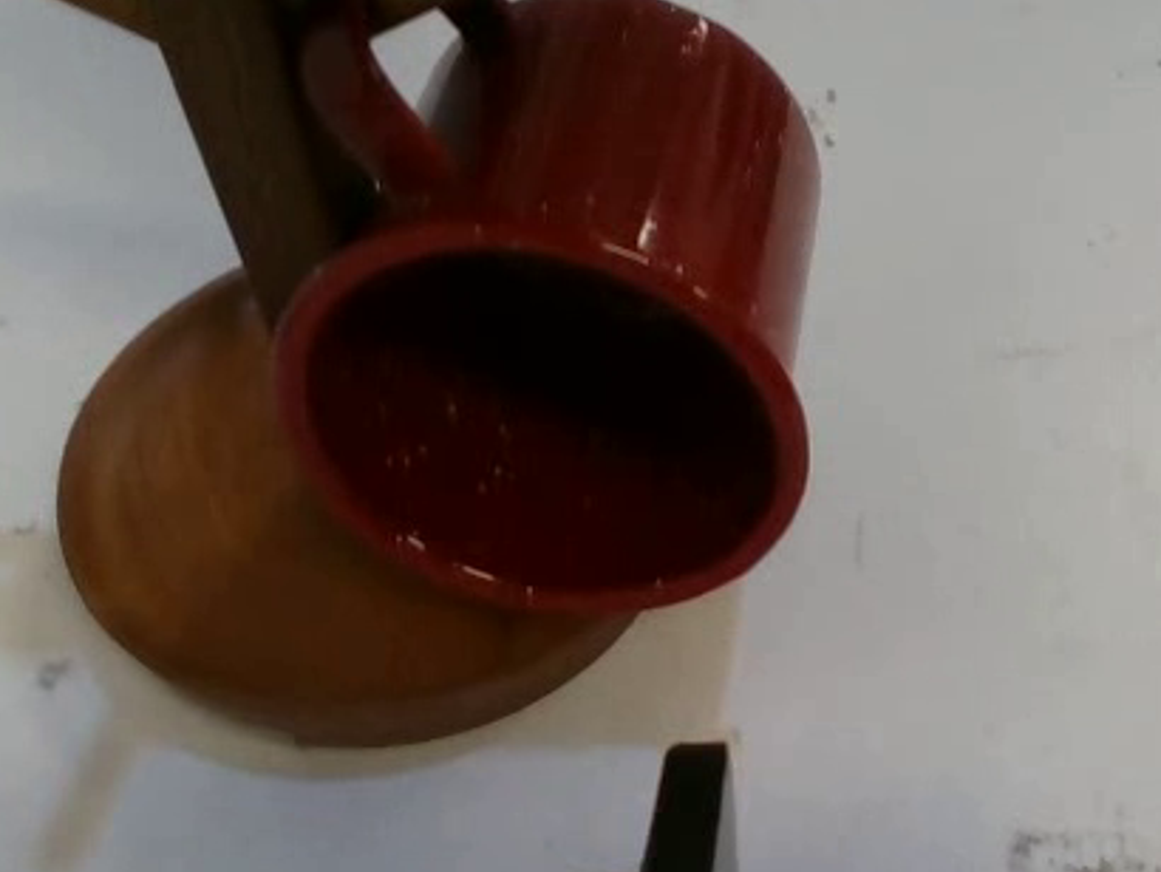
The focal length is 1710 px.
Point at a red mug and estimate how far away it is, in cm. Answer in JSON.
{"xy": [539, 394], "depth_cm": 38.0}
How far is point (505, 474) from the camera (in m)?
0.364
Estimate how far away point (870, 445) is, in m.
0.426
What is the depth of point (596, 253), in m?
0.286
